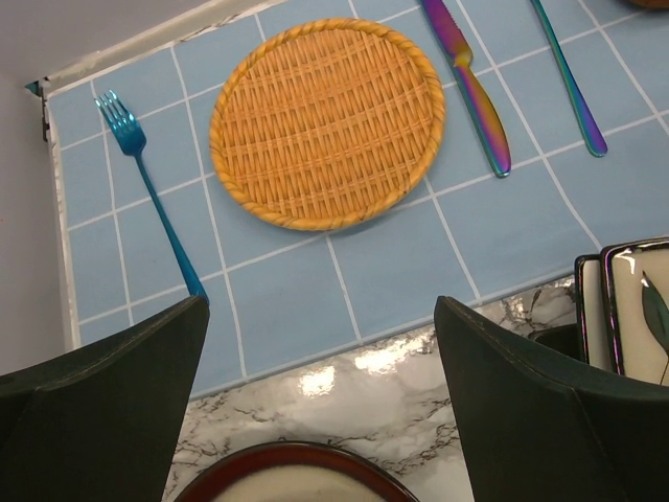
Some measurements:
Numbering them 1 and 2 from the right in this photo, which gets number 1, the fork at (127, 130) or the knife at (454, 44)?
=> The knife
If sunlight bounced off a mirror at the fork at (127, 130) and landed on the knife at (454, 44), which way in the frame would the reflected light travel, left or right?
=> Right
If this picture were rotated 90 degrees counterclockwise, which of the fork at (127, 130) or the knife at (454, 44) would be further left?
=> The knife
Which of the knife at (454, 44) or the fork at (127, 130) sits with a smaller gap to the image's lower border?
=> The fork
